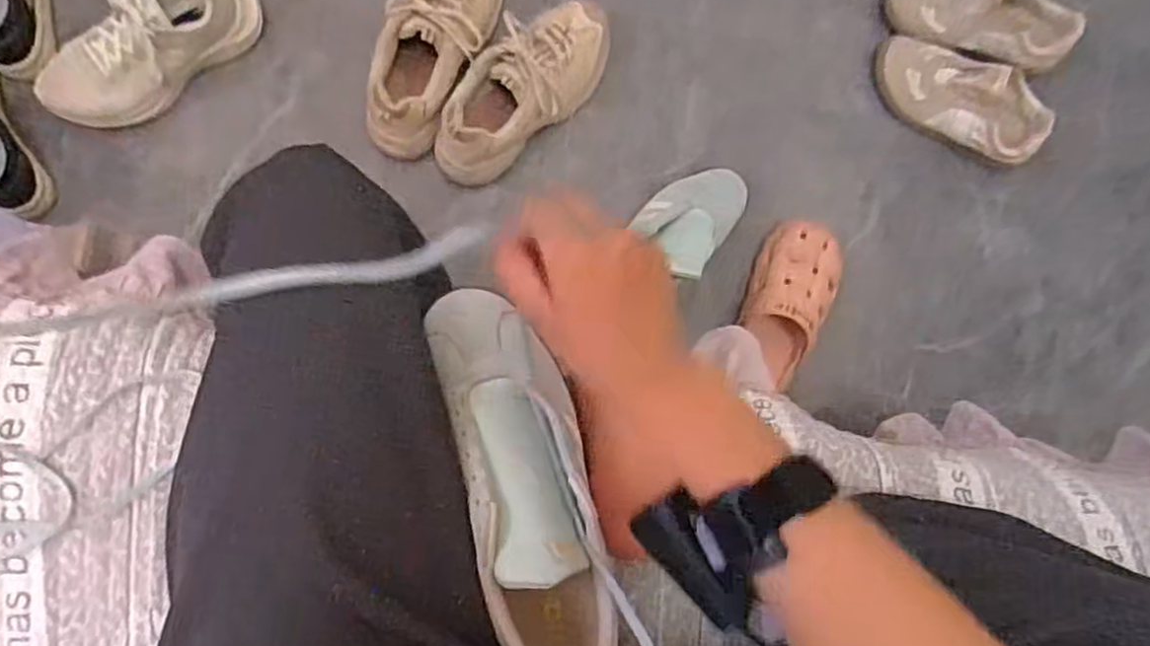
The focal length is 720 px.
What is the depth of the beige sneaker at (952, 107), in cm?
88.4
